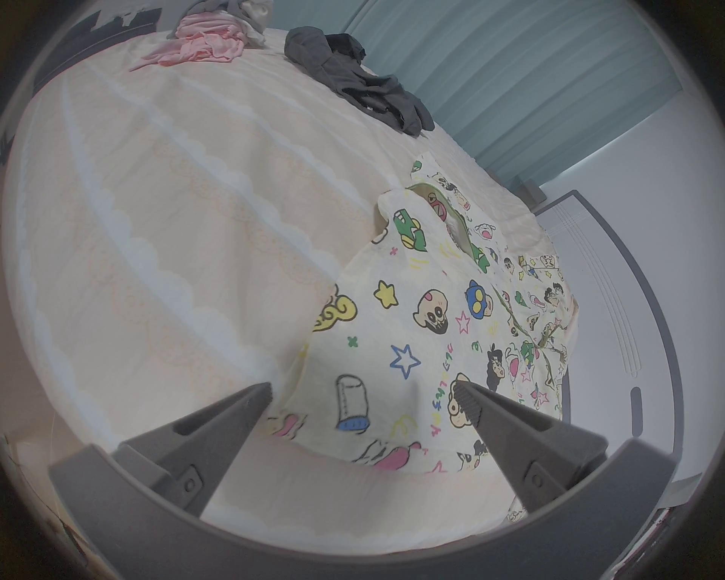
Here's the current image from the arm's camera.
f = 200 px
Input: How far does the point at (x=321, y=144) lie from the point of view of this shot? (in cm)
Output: I'd estimate 17.6 centimetres.
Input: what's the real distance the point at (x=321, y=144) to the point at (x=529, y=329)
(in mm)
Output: About 466 millimetres.
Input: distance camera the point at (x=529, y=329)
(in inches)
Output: I'd estimate 12.3 inches.
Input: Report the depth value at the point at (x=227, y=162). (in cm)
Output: The point at (x=227, y=162) sits about 11.2 centimetres away.
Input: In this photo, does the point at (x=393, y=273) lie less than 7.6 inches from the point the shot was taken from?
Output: yes
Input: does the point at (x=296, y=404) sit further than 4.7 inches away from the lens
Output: no
